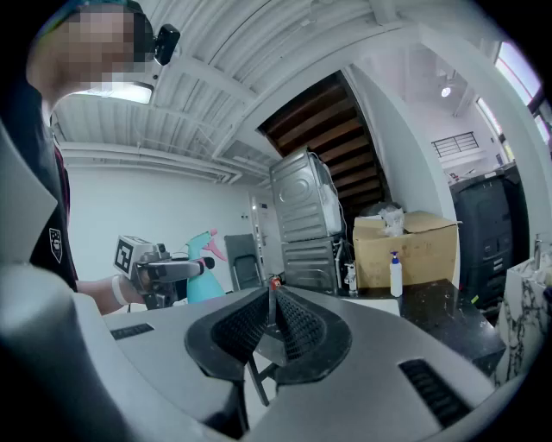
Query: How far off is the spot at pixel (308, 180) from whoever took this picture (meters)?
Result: 1.117
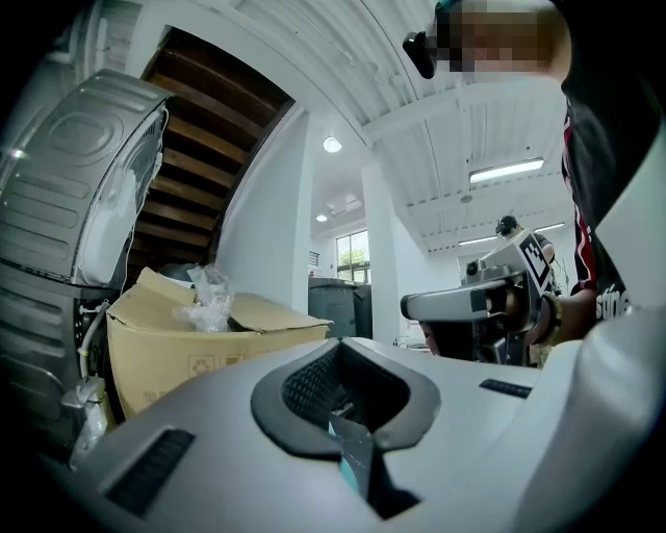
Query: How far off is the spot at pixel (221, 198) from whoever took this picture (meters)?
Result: 1.456
